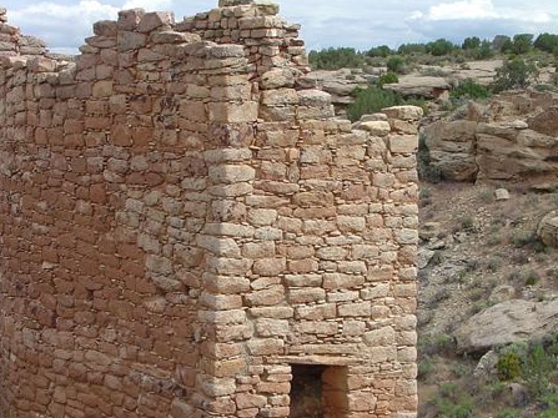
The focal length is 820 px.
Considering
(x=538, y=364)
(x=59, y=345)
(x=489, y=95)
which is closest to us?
(x=59, y=345)

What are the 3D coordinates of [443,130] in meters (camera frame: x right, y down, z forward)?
(5.62, -2.67, 28.00)

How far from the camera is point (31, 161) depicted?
7.55 meters

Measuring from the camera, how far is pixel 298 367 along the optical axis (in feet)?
21.2

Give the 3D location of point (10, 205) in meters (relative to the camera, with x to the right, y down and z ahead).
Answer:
(-2.58, -0.03, 7.89)

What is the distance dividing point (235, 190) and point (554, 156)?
2077 cm

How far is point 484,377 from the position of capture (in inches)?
699

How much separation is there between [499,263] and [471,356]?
4.04m

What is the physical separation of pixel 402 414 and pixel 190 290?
6.32 feet

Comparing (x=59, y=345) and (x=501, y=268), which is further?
(x=501, y=268)

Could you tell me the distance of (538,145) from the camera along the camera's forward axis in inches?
978

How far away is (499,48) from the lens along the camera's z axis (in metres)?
51.1

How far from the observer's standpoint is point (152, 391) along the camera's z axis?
6.34m

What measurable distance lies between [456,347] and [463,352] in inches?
13.9

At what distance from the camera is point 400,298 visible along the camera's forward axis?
248 inches

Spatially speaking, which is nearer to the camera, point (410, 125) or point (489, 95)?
point (410, 125)

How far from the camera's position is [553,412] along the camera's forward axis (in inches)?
636

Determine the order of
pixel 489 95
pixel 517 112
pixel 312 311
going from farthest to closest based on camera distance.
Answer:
1. pixel 489 95
2. pixel 517 112
3. pixel 312 311

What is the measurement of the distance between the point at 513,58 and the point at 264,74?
131 ft

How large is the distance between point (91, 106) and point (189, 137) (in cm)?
126

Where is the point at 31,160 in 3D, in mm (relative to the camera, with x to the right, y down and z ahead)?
(-2264, -444, 7546)

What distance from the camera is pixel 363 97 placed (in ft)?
102
